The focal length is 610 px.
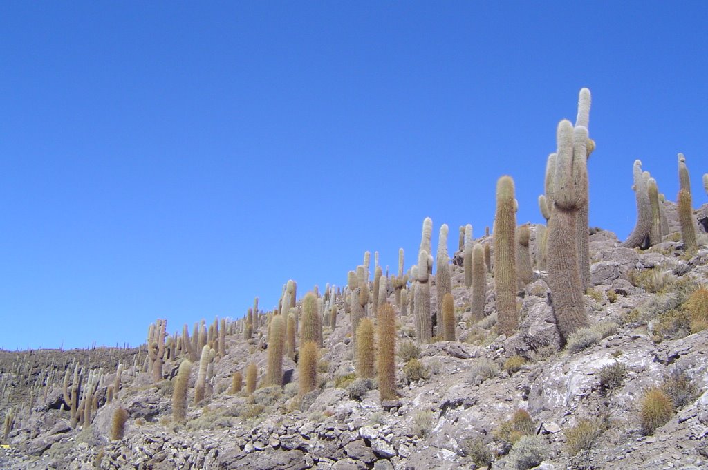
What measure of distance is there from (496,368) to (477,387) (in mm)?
747

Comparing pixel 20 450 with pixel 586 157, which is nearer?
pixel 586 157

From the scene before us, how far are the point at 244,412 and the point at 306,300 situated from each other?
4973 mm

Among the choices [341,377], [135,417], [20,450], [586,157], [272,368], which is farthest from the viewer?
[20,450]

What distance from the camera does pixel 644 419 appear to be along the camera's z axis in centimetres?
924

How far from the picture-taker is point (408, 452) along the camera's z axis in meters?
13.6

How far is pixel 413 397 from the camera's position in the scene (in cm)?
1598

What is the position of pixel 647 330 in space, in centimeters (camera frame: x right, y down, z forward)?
(583, 190, 1218)

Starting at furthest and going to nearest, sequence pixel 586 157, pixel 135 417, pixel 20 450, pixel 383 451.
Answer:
pixel 20 450 → pixel 135 417 → pixel 586 157 → pixel 383 451

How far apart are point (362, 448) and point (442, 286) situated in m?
8.89

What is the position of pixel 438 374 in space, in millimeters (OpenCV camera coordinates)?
(2300, 3833, 16781)

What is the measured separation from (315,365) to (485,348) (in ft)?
19.8

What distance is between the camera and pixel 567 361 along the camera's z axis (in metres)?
12.6

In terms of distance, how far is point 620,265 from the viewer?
18.4 meters

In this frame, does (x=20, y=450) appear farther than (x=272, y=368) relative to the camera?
Yes

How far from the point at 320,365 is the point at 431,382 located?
986 centimetres

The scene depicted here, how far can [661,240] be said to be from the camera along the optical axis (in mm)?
22531

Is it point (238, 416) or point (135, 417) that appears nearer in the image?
point (238, 416)

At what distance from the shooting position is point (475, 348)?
18078 millimetres

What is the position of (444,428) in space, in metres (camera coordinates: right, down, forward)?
(1.95, 4.15, 13.13)

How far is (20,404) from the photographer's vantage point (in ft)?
171

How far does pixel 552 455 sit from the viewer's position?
32.6 ft

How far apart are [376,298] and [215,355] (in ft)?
47.2
